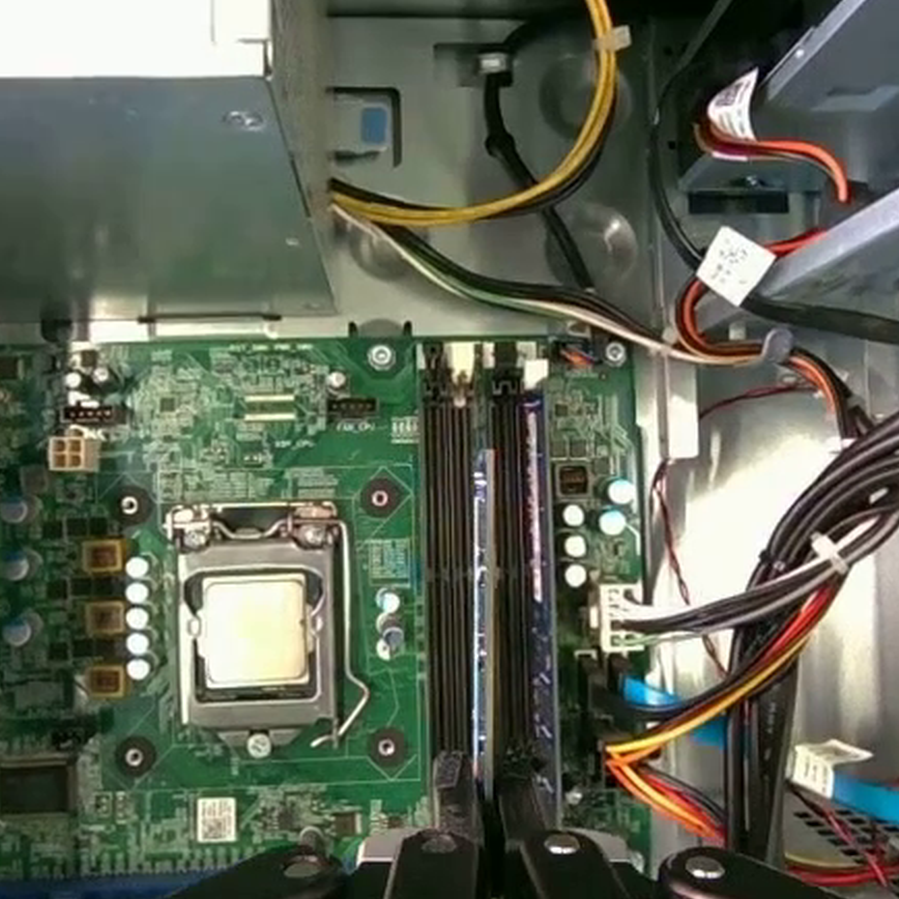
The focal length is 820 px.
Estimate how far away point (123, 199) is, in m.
0.156
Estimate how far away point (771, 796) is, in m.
0.196
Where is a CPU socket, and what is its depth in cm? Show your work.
Location: (259, 564)
Edges: (255, 507), (260, 732)
Span in the image = sqrt((260 - 255)^2 + (732 - 507)^2) = 225 px
Real span: about 6.7 cm
Depth = focal length * real span / span in the image = 820 * 6.7 / 225 = 24.4 cm
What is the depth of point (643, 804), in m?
0.251
